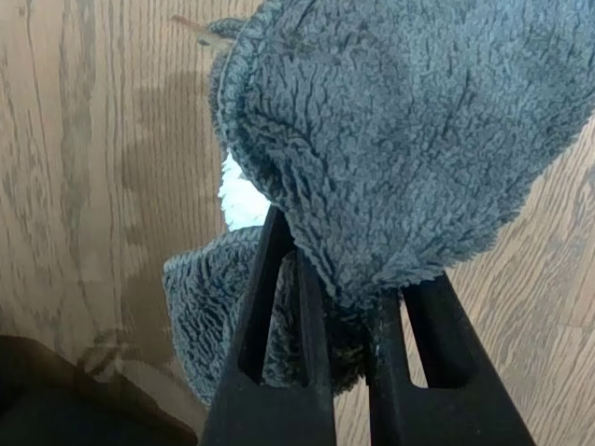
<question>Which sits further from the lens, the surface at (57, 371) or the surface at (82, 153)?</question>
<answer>The surface at (57, 371)</answer>
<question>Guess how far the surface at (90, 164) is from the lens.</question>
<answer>46.8 cm</answer>
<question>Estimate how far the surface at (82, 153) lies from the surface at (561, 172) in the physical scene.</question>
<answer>37.2 cm</answer>
